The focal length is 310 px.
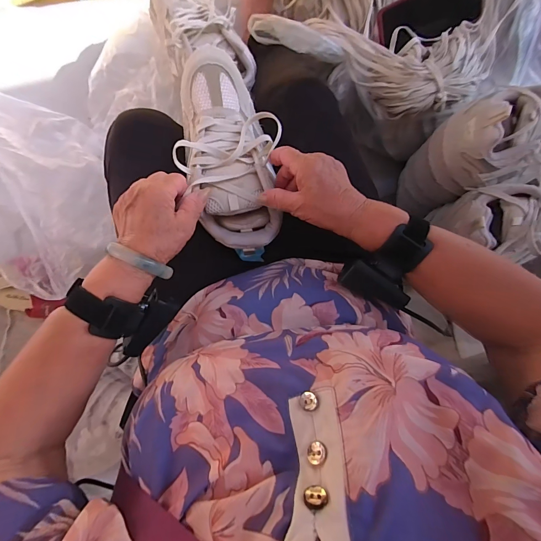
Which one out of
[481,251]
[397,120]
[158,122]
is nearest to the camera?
[481,251]

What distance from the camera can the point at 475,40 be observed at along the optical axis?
21.22 inches

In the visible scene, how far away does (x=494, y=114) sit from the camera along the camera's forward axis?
415mm

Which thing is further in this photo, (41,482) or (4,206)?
(4,206)

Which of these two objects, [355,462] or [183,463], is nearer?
[355,462]

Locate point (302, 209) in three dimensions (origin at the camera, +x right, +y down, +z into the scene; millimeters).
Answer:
(33, -63, 321)

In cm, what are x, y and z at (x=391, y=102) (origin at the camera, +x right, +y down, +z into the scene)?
(20.6, -28.7, 53.0)

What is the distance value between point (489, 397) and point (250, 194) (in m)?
0.29

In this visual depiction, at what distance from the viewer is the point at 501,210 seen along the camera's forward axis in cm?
44.9

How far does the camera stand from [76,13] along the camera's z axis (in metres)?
0.68

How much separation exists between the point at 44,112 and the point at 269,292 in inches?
28.88

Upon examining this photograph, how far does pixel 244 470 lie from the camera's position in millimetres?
187

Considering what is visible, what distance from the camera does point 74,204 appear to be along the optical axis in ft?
2.15

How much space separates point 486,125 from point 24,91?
0.92 m

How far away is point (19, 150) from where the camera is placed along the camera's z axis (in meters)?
0.63

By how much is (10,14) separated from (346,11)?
0.73 m

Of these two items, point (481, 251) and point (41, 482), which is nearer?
point (41, 482)

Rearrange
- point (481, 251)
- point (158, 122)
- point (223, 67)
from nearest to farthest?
point (481, 251) < point (223, 67) < point (158, 122)

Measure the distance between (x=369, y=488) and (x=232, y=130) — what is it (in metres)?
0.36

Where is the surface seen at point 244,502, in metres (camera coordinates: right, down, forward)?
(-0.014, 0.129, 0.172)

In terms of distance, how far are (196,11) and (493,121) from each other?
48.7cm

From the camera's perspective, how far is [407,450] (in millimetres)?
183

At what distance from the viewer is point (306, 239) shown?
0.57 metres
